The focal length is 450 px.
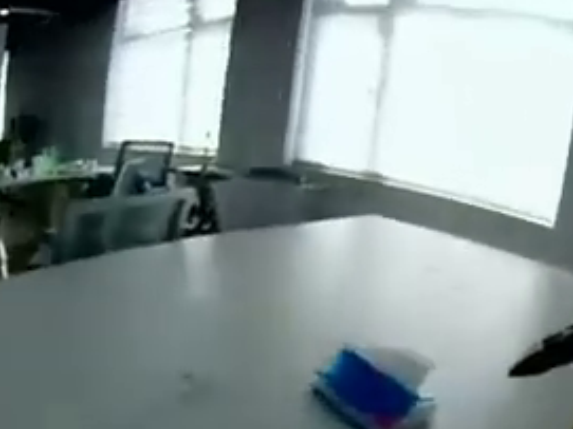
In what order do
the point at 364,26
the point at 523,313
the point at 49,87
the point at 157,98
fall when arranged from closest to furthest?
the point at 523,313 < the point at 364,26 < the point at 157,98 < the point at 49,87

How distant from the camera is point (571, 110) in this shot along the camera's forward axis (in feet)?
6.083

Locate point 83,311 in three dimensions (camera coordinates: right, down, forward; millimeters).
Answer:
(-354, 149, 709)

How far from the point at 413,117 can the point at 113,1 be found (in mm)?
3395

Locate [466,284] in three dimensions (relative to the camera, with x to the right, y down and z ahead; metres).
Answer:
(0.453, 0.164, 1.061)

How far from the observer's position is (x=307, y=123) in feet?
9.614

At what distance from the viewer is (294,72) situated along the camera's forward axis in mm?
2848

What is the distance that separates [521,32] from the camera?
1.968 metres

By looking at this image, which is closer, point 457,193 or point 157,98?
point 457,193

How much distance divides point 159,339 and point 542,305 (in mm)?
896

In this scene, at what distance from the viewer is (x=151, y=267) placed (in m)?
0.950

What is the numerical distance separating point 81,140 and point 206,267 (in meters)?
4.152

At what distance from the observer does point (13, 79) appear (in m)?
4.676

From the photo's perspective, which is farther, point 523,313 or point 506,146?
point 506,146

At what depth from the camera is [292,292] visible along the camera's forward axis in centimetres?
86.6

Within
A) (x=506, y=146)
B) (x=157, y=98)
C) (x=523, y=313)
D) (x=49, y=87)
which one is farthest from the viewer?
(x=49, y=87)

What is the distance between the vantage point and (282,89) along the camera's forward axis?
9.579ft

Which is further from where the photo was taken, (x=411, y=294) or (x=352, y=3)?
(x=352, y=3)

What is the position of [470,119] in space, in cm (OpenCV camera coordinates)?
(95.3, -55.2, 223.5)

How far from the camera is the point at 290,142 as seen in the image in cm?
296.9

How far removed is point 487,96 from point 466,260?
1273 millimetres

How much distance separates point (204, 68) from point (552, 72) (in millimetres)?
2516

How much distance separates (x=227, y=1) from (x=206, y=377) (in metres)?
3.298
